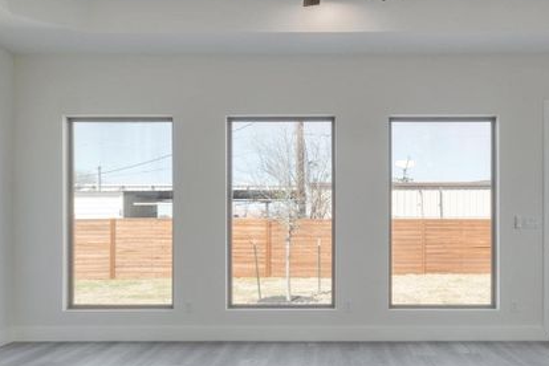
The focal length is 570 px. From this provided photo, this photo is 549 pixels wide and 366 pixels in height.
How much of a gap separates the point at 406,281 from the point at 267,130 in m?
2.15

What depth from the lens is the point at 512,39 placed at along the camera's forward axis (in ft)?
17.3

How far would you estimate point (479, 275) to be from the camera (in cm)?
573

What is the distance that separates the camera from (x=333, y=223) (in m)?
5.79

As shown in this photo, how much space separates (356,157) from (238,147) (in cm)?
124

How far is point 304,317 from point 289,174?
4.91 feet

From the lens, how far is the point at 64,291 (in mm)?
5906

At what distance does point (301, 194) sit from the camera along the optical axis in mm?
5965

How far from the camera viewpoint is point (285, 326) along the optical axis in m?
5.68

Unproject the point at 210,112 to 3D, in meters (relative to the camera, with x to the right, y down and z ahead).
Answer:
(-0.64, -0.71, 5.96)

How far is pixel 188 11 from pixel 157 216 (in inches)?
82.0

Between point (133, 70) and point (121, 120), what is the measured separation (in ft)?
1.73

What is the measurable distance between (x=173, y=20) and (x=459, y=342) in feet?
13.4

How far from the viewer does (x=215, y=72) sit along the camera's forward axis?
5.97 m

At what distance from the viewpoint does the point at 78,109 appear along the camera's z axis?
6.06m

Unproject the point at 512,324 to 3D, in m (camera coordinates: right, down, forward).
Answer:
(2.42, 1.44, 5.51)

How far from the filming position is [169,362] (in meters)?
4.79

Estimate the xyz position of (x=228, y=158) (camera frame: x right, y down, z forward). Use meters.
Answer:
(-0.46, -0.24, 6.01)
